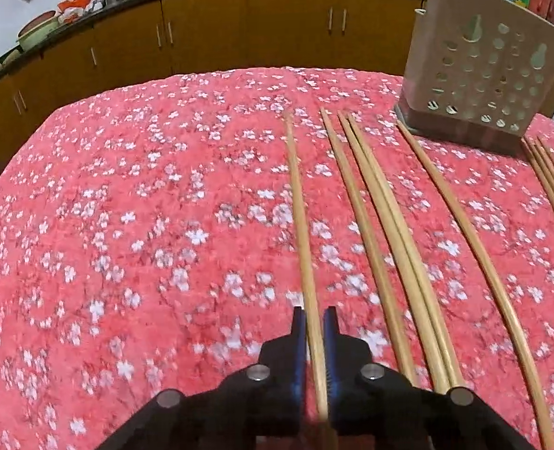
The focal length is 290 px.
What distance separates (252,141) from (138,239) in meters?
0.11

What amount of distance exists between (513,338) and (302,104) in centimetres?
24.3

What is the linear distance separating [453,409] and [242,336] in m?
0.09

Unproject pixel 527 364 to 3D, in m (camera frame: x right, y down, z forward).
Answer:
(0.122, 0.068, 0.090)

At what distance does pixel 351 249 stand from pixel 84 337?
0.15 metres

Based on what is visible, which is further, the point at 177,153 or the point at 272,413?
the point at 177,153

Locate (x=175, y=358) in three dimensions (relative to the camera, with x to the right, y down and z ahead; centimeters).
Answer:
(-4.7, 5.8, 11.4)

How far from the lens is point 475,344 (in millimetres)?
107

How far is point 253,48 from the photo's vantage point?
43.44 inches

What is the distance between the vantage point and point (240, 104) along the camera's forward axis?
255 millimetres

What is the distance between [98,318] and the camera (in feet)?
0.42

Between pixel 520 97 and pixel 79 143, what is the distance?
0.42 m

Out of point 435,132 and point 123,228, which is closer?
point 123,228

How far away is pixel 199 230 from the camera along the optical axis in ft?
0.52

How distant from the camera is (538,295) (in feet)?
0.38

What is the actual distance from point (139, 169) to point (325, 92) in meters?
0.19

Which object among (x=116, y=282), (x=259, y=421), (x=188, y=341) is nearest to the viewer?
(x=259, y=421)

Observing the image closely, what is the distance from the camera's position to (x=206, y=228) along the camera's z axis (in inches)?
6.32

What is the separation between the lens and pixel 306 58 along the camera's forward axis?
3.744ft

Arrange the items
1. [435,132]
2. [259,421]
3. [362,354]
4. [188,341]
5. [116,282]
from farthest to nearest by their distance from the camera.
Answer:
1. [435,132]
2. [116,282]
3. [188,341]
4. [362,354]
5. [259,421]

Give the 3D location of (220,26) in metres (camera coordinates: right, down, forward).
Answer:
(-0.268, -0.848, 1.013)

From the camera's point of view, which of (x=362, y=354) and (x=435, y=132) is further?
(x=435, y=132)

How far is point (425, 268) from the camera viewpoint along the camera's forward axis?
132 mm
